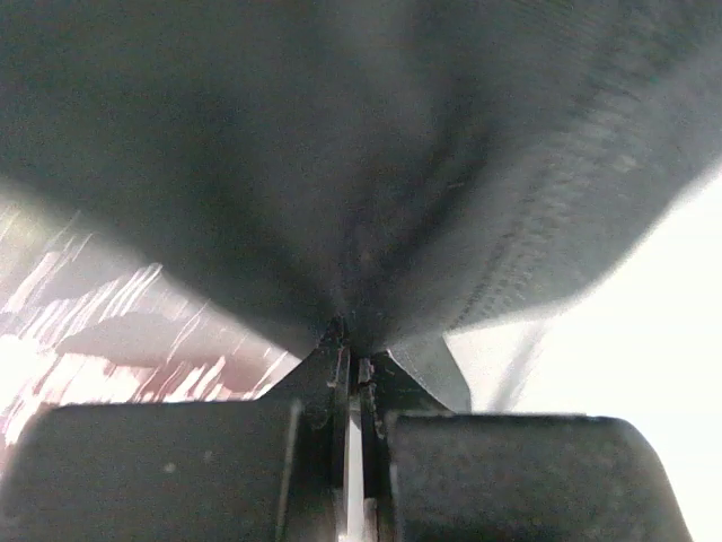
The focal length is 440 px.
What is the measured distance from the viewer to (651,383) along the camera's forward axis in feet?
0.908

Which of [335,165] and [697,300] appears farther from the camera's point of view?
[697,300]

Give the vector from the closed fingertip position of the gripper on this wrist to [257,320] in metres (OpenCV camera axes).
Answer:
(-0.042, -0.001, 0.034)

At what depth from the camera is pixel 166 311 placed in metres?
0.177

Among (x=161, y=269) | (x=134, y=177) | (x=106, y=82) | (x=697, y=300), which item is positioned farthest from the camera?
(x=697, y=300)

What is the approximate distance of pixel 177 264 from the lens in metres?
0.165

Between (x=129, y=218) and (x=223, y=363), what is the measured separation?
0.079m

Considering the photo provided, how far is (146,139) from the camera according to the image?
5.16 inches

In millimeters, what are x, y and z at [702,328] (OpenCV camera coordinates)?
(194, 30, 248)

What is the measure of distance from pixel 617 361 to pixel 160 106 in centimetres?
26.3

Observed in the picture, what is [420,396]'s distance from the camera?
84 mm

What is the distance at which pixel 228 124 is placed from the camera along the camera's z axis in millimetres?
131

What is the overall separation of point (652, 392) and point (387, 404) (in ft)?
0.921

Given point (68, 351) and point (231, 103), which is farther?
point (68, 351)

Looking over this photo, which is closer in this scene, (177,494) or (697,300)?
(177,494)

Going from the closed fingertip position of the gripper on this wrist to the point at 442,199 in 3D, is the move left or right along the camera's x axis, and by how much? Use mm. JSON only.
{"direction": "right", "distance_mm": 29}

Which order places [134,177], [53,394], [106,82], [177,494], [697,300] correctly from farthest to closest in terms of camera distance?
[697,300] → [53,394] → [134,177] → [106,82] → [177,494]

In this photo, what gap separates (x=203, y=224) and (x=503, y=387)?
0.185 m

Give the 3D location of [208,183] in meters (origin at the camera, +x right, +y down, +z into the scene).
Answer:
(-0.050, -0.030, 0.142)

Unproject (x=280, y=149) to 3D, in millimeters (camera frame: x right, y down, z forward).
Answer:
(-26, -39, 137)

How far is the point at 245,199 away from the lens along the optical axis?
0.482 feet

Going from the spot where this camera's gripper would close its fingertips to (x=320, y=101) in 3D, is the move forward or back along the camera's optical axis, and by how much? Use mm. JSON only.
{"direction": "back", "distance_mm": 19}

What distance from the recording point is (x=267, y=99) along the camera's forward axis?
12.8 cm

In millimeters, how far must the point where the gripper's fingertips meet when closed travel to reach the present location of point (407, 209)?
45

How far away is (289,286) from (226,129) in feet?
0.211

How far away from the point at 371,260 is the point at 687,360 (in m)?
0.231

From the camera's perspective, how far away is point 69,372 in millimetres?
189
